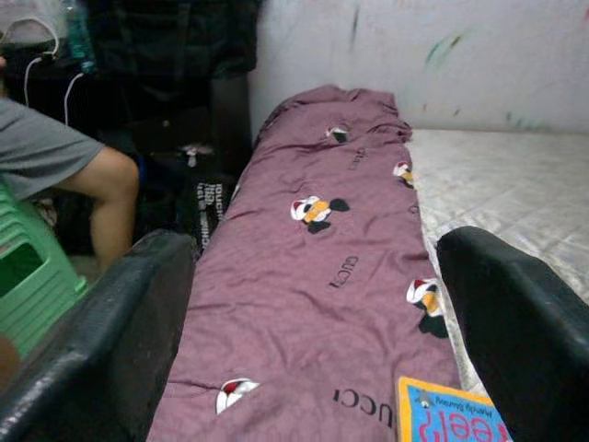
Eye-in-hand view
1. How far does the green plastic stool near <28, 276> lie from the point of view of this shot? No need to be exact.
around 87 cm
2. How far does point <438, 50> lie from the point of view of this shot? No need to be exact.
around 126 cm
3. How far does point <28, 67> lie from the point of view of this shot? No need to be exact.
around 108 cm
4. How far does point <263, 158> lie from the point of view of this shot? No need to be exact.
around 107 cm
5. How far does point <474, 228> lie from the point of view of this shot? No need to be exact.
around 10 cm
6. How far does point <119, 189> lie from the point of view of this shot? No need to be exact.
around 94 cm
